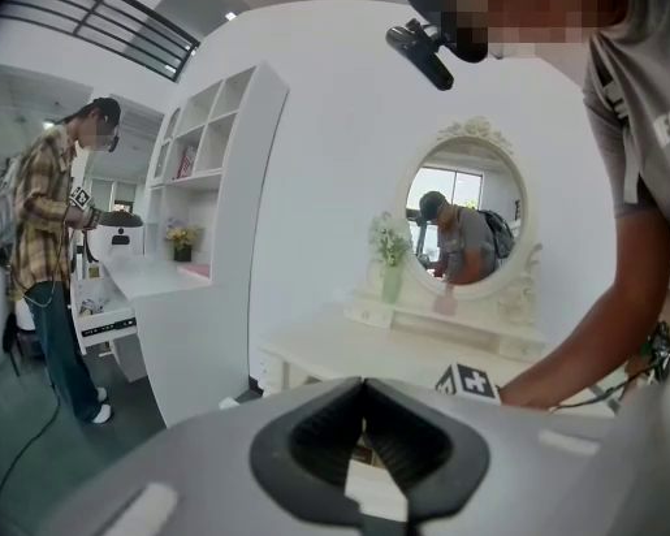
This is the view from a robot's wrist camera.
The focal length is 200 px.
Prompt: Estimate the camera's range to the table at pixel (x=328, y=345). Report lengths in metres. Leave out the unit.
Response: 0.488

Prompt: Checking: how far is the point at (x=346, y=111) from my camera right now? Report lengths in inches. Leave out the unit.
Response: 32.0

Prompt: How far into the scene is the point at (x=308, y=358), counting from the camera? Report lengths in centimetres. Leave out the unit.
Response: 41.8

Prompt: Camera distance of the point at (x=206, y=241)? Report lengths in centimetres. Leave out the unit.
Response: 118.5

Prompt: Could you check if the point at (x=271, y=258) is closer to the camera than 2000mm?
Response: Yes

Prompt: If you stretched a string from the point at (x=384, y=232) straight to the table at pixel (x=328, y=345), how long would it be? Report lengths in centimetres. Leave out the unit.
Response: 35.9

